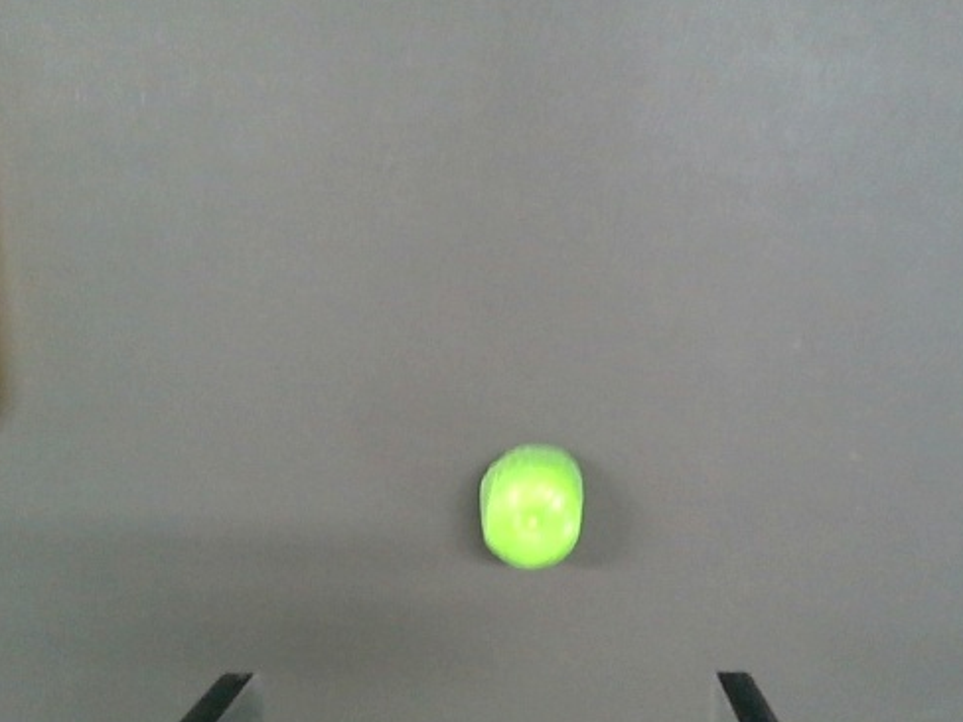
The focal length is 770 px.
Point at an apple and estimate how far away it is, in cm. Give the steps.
Position in the image: (531, 505)
Endpoints: (531, 444), (531, 569)
Span in pixels = 569 - 444 = 125 px
Actual span ≈ 8.3 cm
Depth = focal length × actual span / span in pixels = 770 × 8.3 / 125 = 51.1 cm
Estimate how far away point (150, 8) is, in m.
0.479
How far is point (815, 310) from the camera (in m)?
0.505
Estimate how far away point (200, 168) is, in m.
0.497
